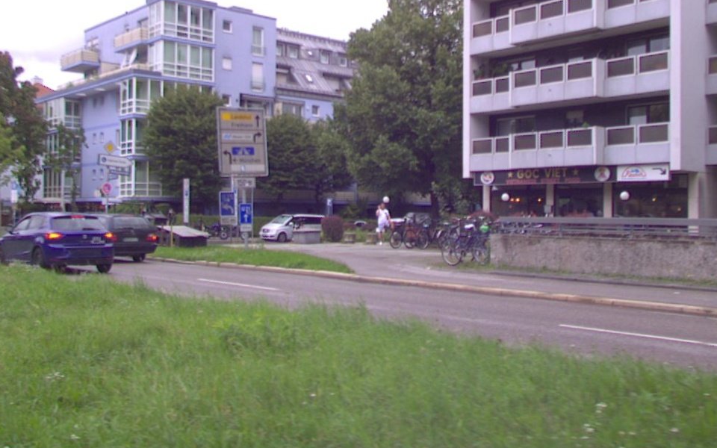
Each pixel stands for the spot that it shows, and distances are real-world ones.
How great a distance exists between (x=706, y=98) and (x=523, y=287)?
775 inches

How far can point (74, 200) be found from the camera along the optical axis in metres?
55.3

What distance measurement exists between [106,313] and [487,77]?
3037 centimetres

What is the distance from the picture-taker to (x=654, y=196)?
1223 inches

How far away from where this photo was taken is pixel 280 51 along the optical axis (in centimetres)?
6358

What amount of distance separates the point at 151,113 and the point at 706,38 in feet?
116

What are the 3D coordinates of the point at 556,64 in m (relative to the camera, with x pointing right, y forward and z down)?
(9.26, 34.57, -7.28)

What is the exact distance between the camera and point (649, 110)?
3120 cm

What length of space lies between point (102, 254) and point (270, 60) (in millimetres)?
44385

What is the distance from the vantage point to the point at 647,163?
2964 cm

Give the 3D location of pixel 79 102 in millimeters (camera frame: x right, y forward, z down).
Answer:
(-22232, 59344, -9434)

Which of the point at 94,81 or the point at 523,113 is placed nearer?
the point at 523,113

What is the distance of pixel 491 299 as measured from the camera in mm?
13911

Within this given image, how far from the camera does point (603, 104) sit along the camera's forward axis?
32.7m

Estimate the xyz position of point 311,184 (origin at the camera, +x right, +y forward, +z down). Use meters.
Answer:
(-3.47, 54.64, -2.83)

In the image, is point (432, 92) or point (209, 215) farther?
point (209, 215)

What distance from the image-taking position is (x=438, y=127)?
39.0 meters

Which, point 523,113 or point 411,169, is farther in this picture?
point 411,169

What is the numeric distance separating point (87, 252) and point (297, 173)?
39.0m

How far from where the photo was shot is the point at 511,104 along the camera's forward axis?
3384 cm

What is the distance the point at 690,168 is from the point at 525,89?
805cm

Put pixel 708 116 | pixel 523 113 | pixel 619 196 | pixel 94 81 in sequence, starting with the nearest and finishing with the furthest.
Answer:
pixel 708 116 → pixel 619 196 → pixel 523 113 → pixel 94 81

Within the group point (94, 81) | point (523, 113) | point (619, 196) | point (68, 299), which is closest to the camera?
point (68, 299)
